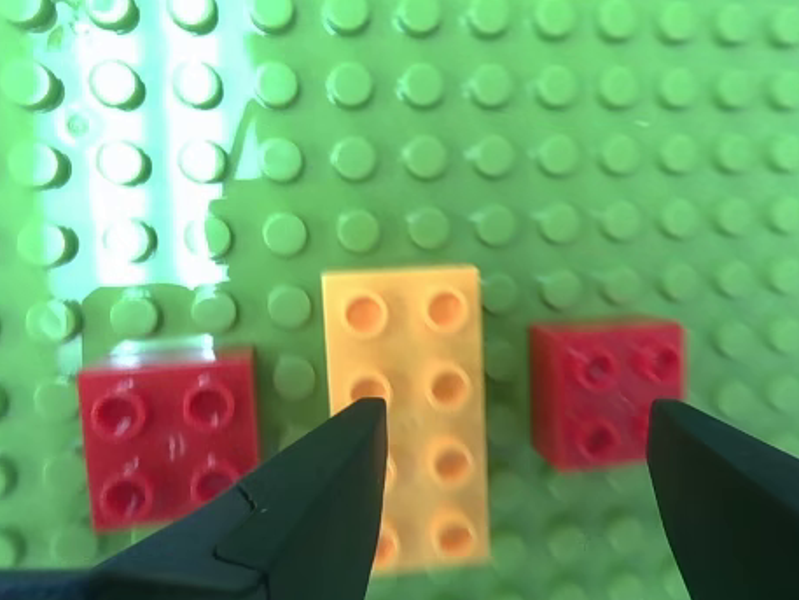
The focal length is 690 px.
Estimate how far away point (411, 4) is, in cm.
15.6
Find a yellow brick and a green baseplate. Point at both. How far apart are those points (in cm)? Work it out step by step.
Yellow brick: pixel (404, 338), depth ≈ 14.5 cm
Green baseplate: pixel (170, 107), depth ≈ 14.8 cm
Gap in the image plane ≈ 7.1 cm
Depth gap = 14.8 - 14.5 = 0.3 cm
Total distance = sqrt(gap in the image plane^2 + depth gap^2) = sqrt(7.1^2 + 0.3^2) = 7.1 cm
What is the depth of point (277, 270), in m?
0.158
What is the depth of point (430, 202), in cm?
16.4
